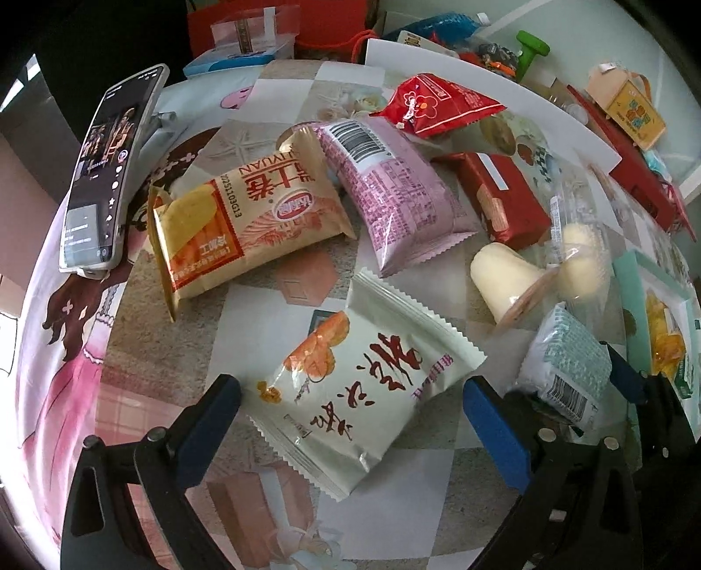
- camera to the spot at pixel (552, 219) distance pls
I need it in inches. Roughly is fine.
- 5 in
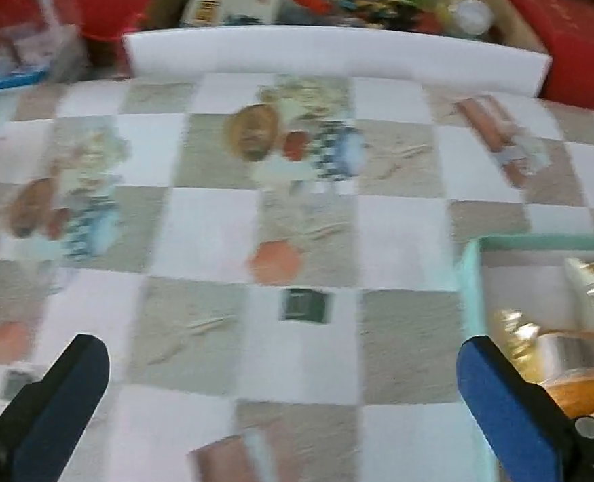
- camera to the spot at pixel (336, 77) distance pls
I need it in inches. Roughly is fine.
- 13 in
